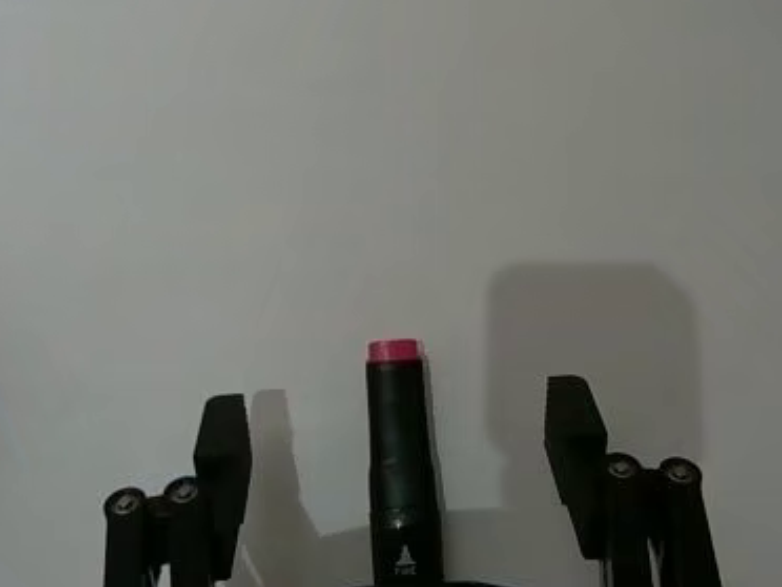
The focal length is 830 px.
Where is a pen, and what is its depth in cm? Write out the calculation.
Pixel: (396, 432)
Edges: (370, 463), (437, 462)
Size in the image = sqrt((437 - 370)**2 + (463 - 462)**2) = 67 px
Physical size ~ 1.7 cm
Distance = focal length * physical size / size in the image = 830 * 1.7 / 67 = 21.1 cm
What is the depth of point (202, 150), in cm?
24.0
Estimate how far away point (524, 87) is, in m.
0.25
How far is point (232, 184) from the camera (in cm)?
23.7
